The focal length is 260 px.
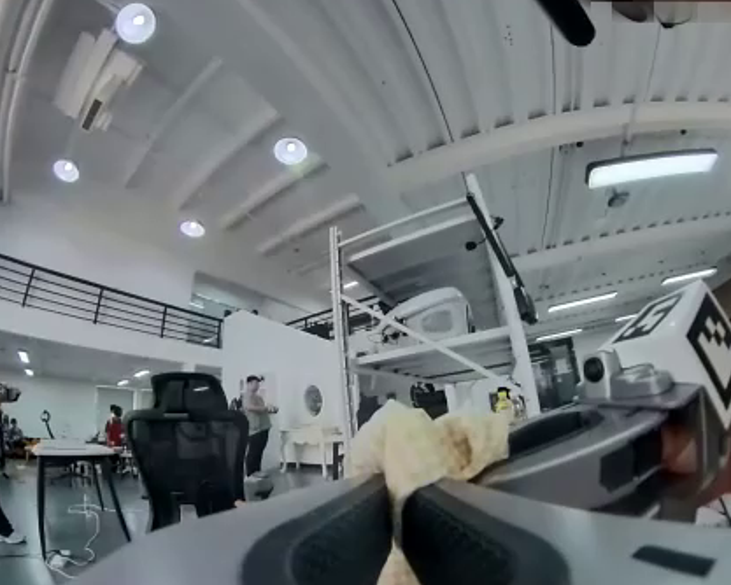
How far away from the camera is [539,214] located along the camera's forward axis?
2372 millimetres

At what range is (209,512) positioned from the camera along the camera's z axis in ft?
2.472

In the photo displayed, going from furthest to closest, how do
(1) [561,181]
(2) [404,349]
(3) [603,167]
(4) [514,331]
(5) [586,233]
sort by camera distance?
(5) [586,233] → (1) [561,181] → (3) [603,167] → (2) [404,349] → (4) [514,331]

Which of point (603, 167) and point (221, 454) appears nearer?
point (221, 454)

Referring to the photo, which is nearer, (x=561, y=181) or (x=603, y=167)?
(x=603, y=167)

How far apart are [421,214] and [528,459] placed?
945 millimetres

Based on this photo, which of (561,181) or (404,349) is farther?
(561,181)

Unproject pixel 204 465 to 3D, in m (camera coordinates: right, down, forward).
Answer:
(-0.652, 0.644, 0.817)

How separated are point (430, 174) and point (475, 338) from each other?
4.674ft

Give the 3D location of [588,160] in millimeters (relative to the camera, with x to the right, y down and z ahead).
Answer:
(1765, -1172, 1681)

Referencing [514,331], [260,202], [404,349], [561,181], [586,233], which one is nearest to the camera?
[514,331]

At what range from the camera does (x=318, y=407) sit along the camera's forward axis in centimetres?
446.7

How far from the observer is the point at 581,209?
221.8 centimetres

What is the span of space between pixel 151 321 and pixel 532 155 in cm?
701.9

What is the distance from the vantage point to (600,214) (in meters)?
2.253

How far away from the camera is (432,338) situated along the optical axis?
37.32 inches

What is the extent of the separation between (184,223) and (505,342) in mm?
6753

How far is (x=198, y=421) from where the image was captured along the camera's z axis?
0.852m

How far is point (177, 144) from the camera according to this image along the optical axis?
3.914 meters

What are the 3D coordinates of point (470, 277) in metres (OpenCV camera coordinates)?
(0.525, -0.085, 1.274)

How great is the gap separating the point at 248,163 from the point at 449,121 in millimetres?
3973

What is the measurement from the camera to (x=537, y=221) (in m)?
2.467

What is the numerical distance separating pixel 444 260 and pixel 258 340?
511.6 cm
